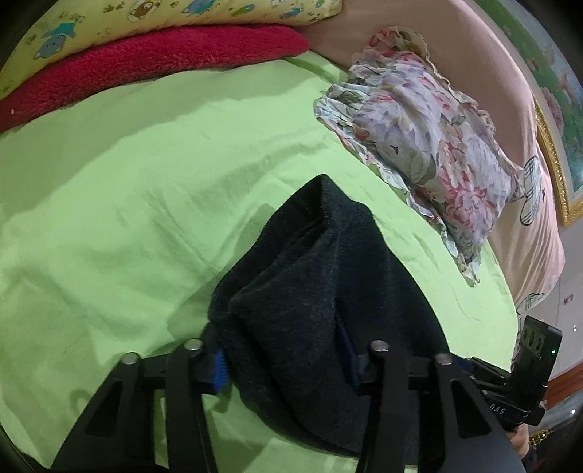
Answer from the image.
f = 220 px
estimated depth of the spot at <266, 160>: 17.8 centimeters
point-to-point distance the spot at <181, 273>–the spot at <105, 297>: 4.4 centimeters
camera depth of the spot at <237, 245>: 13.5 centimeters
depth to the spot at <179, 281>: 10.7 centimeters
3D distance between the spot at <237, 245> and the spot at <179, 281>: 4.3 centimeters
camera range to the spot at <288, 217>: 13.0 centimeters
